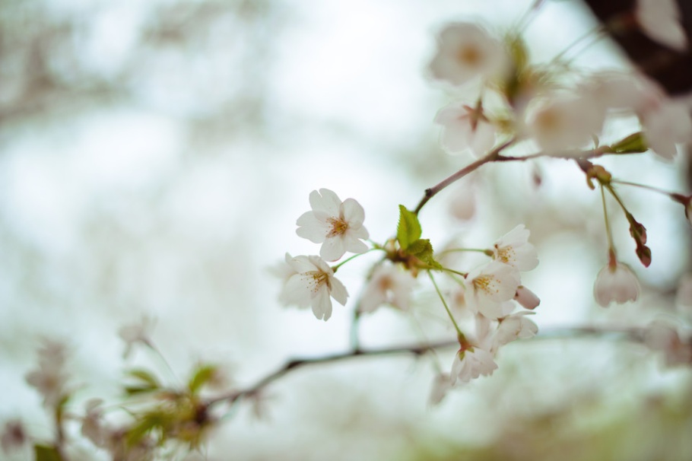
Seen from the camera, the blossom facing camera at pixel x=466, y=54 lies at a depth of 282mm.
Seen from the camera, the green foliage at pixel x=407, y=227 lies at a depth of 294mm.
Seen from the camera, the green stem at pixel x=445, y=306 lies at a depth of 307mm.
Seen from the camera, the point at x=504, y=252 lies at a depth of 314mm.
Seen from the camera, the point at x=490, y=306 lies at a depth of 299mm.
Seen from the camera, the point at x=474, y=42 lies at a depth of 275mm.
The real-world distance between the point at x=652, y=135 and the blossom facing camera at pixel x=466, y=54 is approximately 82mm.
